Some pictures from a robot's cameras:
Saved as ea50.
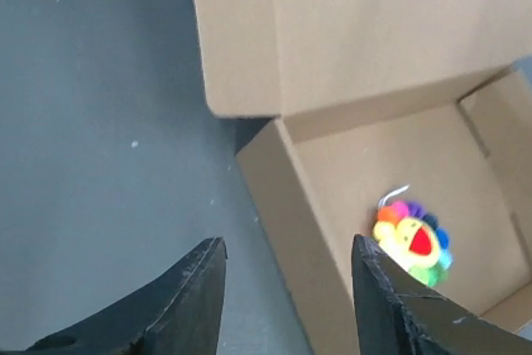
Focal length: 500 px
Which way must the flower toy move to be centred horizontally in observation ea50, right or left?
Left

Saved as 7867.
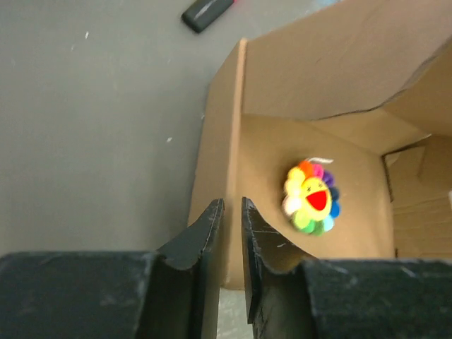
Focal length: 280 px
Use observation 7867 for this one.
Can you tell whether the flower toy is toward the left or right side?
Right

